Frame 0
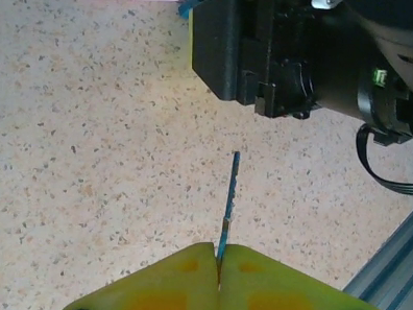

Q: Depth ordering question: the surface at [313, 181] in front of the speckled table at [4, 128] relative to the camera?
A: no
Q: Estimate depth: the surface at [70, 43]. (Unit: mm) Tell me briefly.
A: About 233 millimeters from the camera.
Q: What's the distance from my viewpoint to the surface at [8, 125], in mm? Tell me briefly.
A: Depth: 210 millimeters.
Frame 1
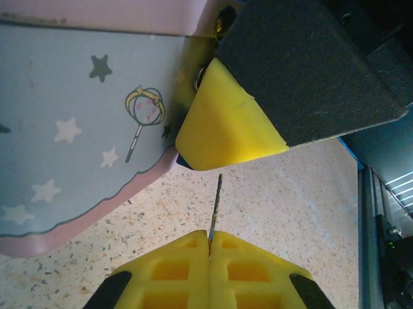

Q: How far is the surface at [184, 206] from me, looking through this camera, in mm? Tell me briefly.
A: Depth: 196 millimeters.
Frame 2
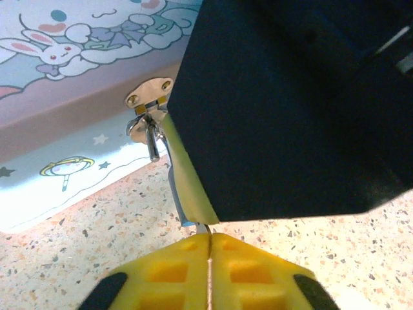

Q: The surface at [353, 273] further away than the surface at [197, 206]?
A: yes
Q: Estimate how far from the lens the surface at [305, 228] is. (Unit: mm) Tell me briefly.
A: That's 151 millimeters.
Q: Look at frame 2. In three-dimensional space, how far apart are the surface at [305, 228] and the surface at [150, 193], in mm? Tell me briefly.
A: Around 95 millimeters.
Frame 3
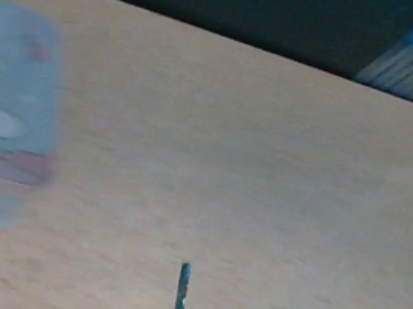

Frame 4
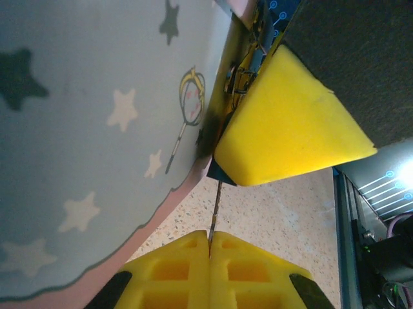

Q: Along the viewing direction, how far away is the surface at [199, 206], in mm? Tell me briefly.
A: Its depth is about 216 millimeters.
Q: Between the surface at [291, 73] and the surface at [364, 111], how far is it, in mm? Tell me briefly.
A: Close to 20 millimeters.
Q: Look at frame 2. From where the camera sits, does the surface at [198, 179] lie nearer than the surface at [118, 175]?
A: yes
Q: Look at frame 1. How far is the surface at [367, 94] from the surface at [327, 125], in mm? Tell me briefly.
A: Somewhere around 12 millimeters.
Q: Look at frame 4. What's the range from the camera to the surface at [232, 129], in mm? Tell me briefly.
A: The surface at [232, 129] sits about 73 millimeters away.
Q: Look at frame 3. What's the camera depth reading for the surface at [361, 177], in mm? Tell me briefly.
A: It's about 666 millimeters away.
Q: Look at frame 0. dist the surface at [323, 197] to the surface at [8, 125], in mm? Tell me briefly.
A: roughly 243 millimeters
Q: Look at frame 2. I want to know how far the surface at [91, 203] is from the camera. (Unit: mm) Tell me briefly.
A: Depth: 140 millimeters.
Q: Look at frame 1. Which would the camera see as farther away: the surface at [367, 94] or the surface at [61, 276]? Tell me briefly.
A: My answer is the surface at [61, 276].
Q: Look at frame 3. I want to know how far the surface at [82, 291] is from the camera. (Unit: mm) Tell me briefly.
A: It's 390 millimeters away.
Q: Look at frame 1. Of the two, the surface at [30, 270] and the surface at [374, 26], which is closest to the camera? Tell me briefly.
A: The nearer one is the surface at [374, 26].
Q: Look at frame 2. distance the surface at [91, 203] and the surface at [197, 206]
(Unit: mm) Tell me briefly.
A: 99 millimeters
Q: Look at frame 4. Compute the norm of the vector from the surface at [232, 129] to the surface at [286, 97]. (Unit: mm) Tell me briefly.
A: 17 millimeters or so.
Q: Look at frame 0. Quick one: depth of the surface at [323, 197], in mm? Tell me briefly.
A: Looks like 339 millimeters.
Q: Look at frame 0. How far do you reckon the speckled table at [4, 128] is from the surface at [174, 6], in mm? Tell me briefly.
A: Roughly 140 millimeters in a straight line.
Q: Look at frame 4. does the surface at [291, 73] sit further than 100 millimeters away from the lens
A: no
